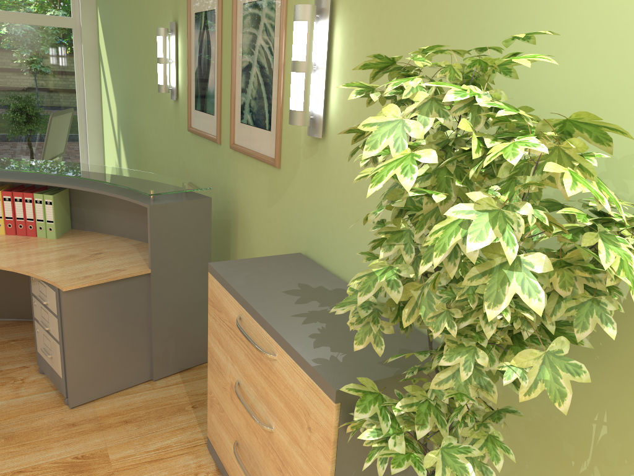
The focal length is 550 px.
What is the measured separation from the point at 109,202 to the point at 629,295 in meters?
3.10

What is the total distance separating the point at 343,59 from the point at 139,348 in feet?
6.53

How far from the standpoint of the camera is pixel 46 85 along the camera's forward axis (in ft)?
25.0

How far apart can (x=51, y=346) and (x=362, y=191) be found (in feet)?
6.49

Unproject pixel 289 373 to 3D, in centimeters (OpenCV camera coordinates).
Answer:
(-9, 44, 178)

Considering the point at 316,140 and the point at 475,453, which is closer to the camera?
the point at 475,453

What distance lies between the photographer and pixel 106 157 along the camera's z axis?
310 inches

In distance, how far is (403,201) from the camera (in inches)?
45.6

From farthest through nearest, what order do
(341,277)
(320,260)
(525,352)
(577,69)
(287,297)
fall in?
(320,260)
(341,277)
(287,297)
(577,69)
(525,352)

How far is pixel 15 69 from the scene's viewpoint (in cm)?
739

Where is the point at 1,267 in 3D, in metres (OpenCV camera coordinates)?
(-1.70, 0.16, 2.96)

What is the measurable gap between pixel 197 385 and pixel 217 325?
1.02 metres

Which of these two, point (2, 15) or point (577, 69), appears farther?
point (2, 15)

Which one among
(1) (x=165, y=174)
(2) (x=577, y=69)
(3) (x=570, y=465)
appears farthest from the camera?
(1) (x=165, y=174)

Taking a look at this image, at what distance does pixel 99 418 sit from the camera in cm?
290

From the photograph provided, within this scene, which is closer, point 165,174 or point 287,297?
point 287,297

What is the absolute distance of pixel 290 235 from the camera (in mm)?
2790

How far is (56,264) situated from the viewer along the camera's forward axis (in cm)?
304

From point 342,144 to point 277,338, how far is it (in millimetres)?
877

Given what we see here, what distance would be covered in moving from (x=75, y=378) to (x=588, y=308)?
8.76ft

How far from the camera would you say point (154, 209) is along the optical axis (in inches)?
117

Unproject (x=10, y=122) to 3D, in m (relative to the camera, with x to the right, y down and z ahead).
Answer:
(-3.92, -1.48, 7.02)

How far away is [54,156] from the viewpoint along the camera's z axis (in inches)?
231
